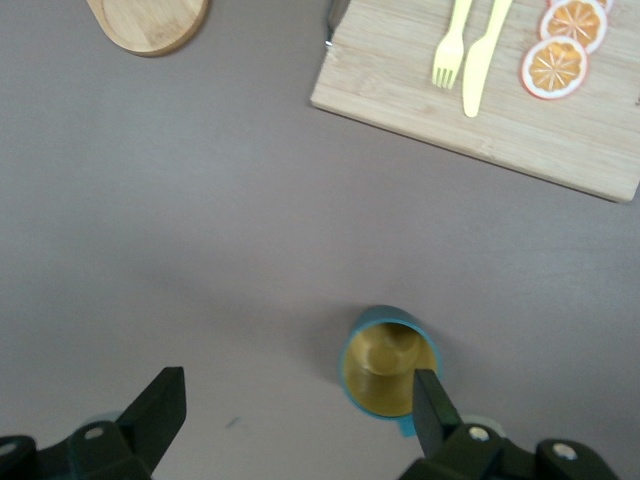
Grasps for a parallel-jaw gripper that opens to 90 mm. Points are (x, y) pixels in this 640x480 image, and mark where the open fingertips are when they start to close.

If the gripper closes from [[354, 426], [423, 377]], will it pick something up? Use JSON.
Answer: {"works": true}

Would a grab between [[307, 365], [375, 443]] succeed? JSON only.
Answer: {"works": false, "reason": "slips"}

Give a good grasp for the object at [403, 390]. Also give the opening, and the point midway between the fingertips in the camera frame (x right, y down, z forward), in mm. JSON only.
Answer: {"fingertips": [[328, 374], [413, 410]], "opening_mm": 79, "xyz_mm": [41, 130, 340]}

